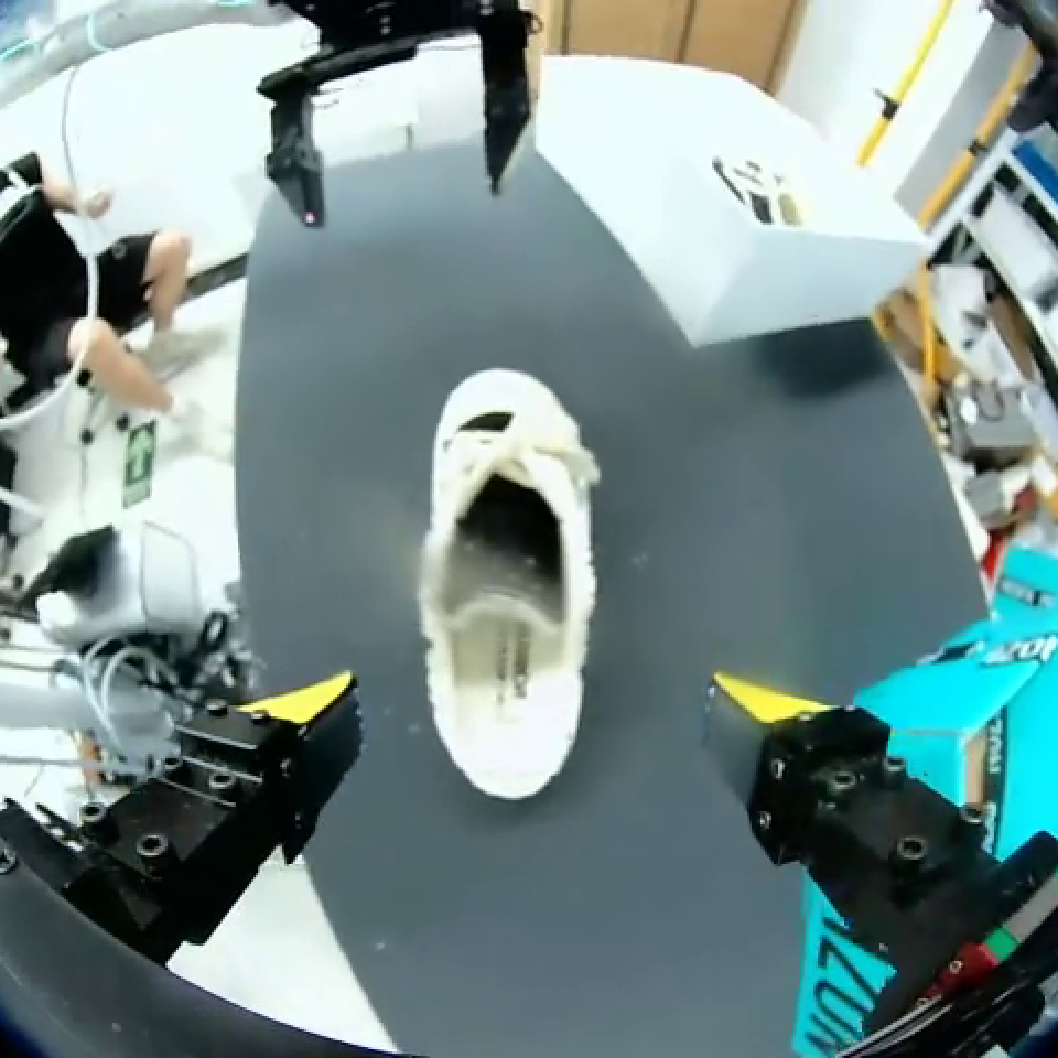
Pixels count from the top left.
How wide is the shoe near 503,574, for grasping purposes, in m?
0.083 meters.
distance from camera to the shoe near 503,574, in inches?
9.2 inches.
